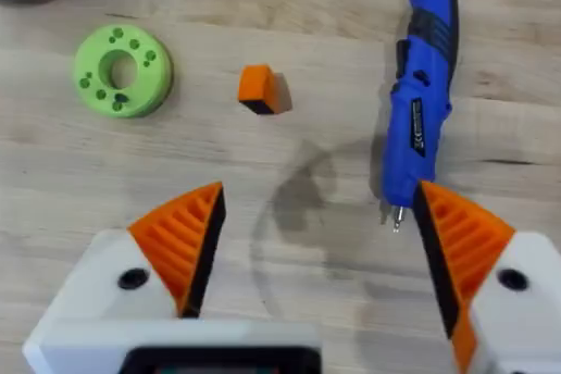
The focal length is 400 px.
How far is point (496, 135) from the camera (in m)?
0.39
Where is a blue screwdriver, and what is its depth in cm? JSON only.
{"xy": [428, 51], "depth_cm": 35.1}
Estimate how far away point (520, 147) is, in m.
0.39
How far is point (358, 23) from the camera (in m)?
0.39
